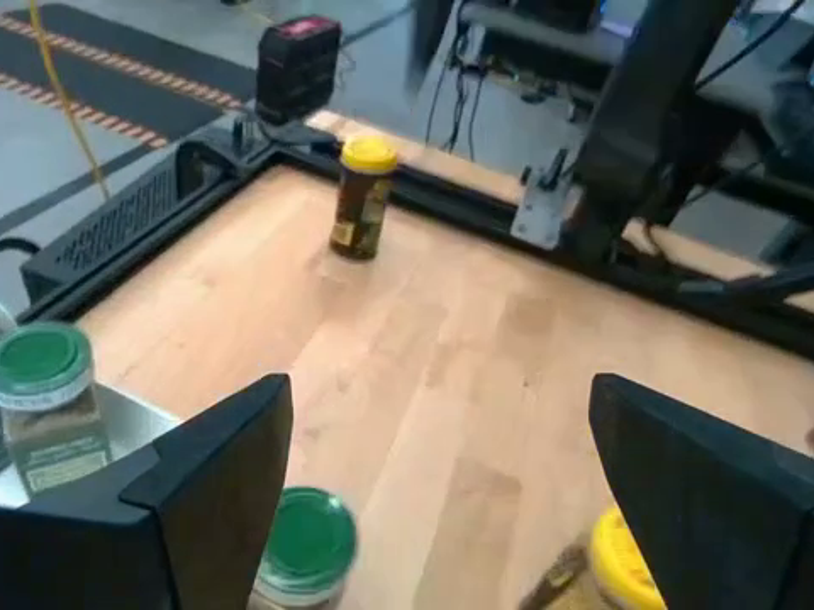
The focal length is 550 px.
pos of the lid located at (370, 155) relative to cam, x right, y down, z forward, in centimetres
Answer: (-1.5, -13.6, 47.9)
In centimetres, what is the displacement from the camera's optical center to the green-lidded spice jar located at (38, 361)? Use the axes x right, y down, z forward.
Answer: (-15.7, 2.3, 24.5)
